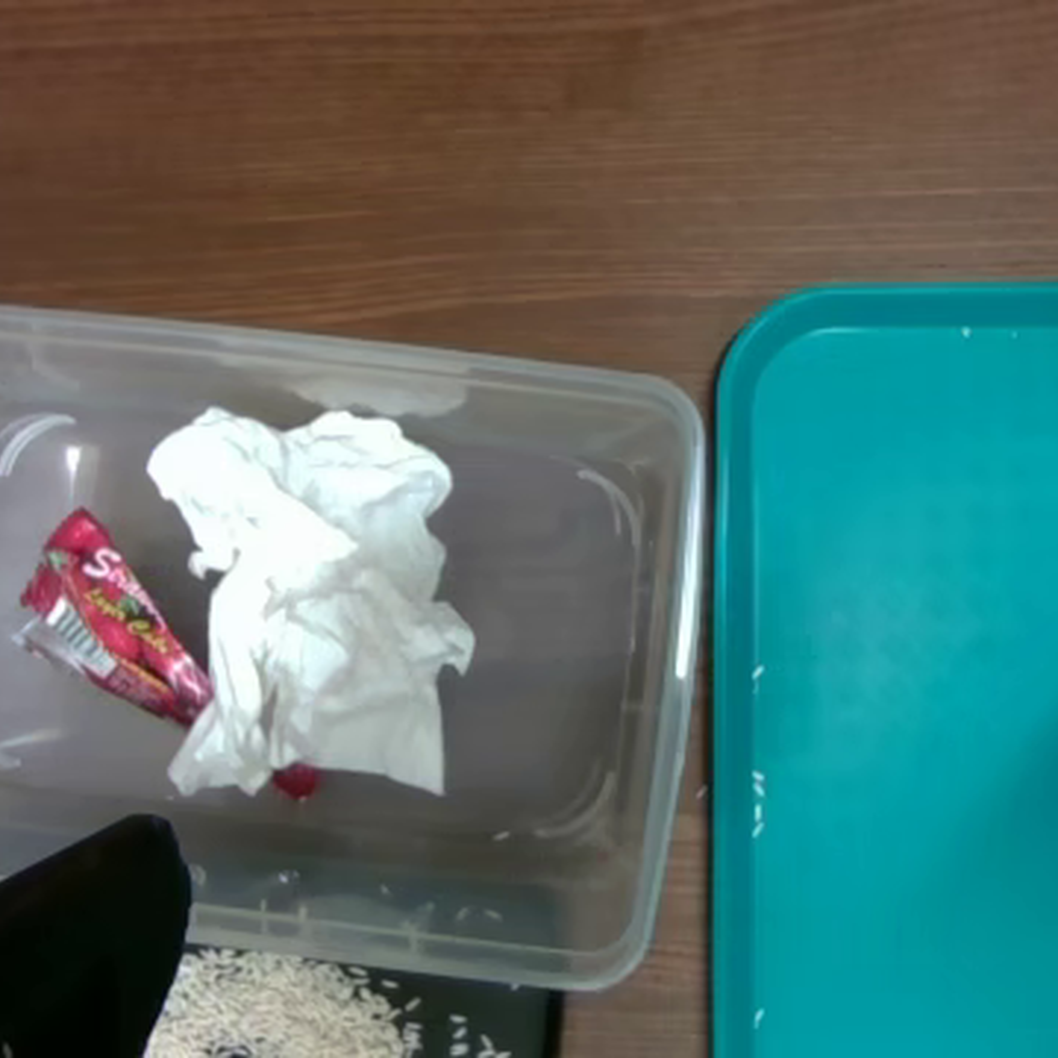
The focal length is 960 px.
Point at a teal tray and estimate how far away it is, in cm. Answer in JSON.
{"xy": [1038, 468], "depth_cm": 38.6}
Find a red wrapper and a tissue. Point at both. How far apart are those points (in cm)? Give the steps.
Red wrapper: pixel (98, 633), depth: about 35.3 cm
Tissue: pixel (307, 501), depth: about 35.1 cm
Gap across the image: about 9.3 cm
Depth gap = 35.3 - 35.1 = 0.2 cm
Total distance = sqrt(gap across the image^2 + depth gap^2) = sqrt(9.3^2 + 0.2^2) = 9.3 cm
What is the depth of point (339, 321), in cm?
40.7
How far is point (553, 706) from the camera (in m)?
0.384
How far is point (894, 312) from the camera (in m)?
0.390
